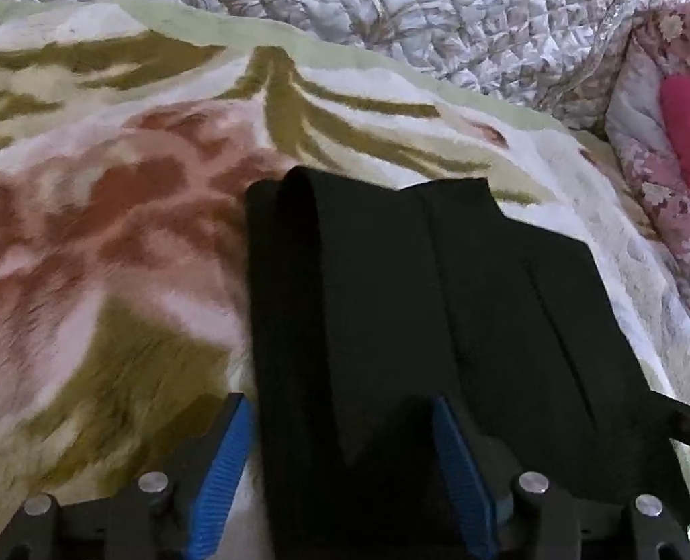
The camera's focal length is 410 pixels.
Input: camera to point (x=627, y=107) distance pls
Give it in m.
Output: About 0.46 metres from the camera.
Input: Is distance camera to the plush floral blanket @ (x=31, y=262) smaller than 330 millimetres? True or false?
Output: True
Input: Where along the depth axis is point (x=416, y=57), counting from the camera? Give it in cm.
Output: Somewhere near 42 centimetres.
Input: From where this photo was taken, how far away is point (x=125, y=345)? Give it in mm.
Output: I'd estimate 123 millimetres.
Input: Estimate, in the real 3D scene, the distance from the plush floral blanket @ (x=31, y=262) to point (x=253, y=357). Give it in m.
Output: Around 0.10 metres, point to point.
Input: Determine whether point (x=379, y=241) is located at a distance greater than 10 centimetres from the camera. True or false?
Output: True
